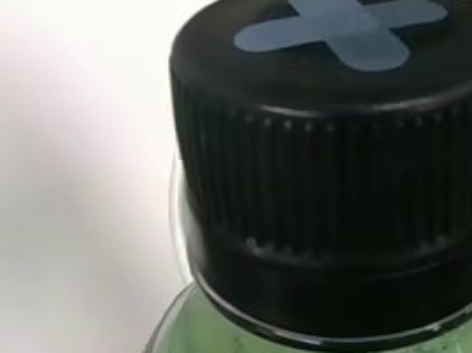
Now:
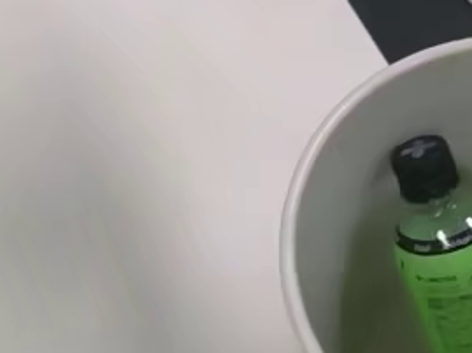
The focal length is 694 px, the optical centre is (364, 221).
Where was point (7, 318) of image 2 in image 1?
[1, 323]
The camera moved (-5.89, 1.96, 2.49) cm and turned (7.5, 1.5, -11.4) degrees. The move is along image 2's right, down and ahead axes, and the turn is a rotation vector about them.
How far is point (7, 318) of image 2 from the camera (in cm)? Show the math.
In image 1: (1, 323)
Lens distortion: too large to triangulate
Depth ≈ 50.0 cm
